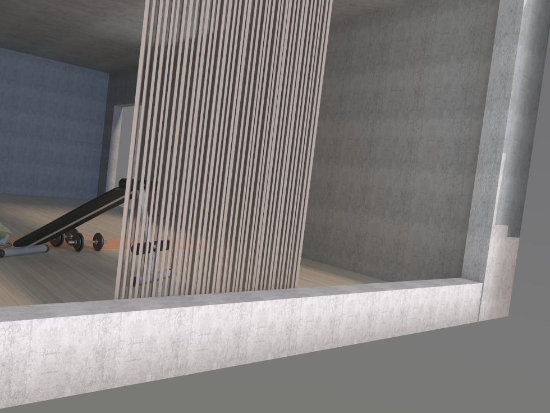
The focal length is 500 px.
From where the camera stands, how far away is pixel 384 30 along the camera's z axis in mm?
5201

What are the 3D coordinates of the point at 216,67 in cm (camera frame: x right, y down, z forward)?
(-28, -66, 238)

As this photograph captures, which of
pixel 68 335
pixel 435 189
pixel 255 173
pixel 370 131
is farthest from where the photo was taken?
pixel 370 131

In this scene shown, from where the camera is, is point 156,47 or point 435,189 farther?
point 435,189

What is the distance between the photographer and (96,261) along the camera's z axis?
4.22 metres

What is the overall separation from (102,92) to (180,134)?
3.52 meters

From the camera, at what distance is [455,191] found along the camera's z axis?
14.7ft

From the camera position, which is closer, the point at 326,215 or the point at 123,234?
the point at 123,234

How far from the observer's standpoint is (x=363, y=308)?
9.77 ft

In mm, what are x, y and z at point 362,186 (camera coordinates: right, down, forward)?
(928, -214, 5298)

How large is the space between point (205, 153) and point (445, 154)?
2.89 m

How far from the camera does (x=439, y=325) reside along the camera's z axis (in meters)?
3.56

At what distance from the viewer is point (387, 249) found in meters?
5.00

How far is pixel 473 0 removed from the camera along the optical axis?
4461 millimetres

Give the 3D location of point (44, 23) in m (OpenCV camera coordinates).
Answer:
(-3.42, -2.70, 7.35)

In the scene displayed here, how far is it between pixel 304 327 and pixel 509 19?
2937 mm

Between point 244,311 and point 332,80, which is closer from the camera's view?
point 244,311

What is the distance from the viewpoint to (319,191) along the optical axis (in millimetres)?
5771

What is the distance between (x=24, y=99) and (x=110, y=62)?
1.90 m

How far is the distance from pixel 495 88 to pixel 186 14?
3.85m

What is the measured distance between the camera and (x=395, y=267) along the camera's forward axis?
4.92 meters

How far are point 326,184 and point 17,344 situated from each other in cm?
429

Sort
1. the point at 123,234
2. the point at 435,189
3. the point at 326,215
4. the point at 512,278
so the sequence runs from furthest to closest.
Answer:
the point at 326,215 > the point at 435,189 > the point at 512,278 > the point at 123,234
